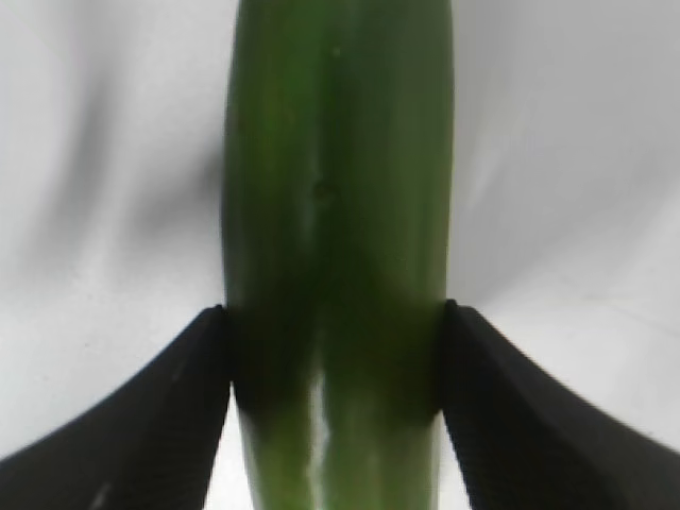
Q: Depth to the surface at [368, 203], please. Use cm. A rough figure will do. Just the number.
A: 9
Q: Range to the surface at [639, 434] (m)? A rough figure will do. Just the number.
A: 0.07
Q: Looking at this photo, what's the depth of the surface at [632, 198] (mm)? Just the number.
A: 131
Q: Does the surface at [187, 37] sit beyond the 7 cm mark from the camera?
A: Yes.
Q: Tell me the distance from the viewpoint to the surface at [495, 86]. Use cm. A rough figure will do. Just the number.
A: 12
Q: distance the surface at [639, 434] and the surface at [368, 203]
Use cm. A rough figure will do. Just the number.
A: 5
